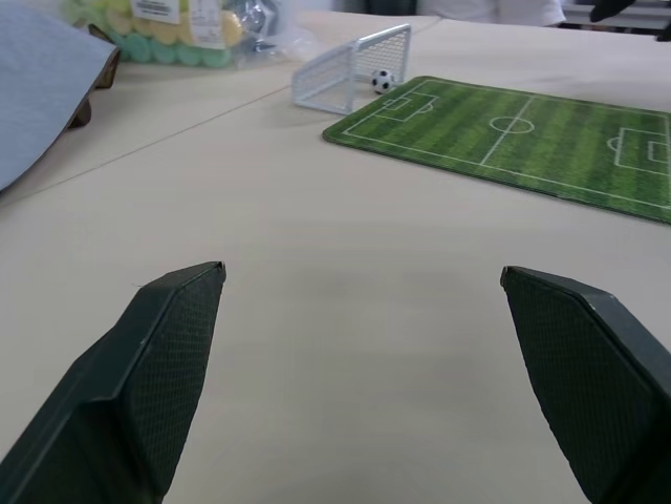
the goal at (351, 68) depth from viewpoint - 305 millimetres
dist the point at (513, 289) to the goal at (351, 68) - 256 millimetres
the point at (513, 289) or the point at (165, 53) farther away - the point at (165, 53)
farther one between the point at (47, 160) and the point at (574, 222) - the point at (47, 160)
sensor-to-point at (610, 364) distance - 64 millimetres
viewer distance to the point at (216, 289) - 96 millimetres
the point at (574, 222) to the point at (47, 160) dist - 324 millimetres
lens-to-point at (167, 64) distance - 469 millimetres
